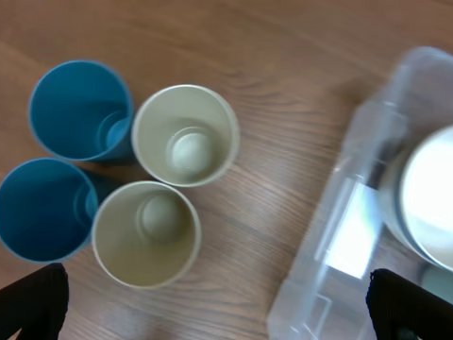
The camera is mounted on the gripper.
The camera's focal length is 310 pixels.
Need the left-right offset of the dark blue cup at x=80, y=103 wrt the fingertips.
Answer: 15.5 cm left to line up with the dark blue cup at x=80, y=103.
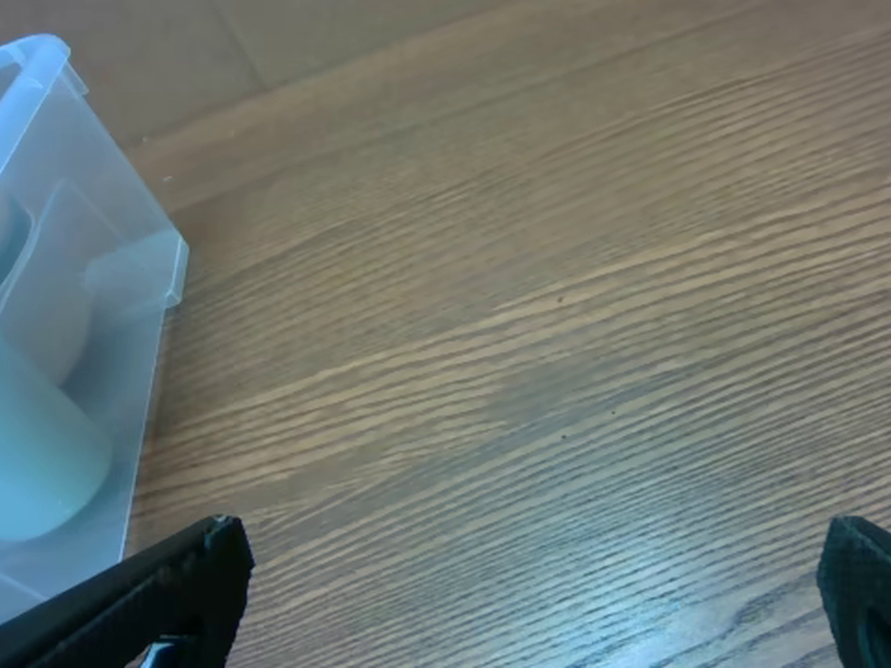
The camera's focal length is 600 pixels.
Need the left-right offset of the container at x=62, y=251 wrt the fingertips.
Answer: 21.9 cm left to line up with the container at x=62, y=251.
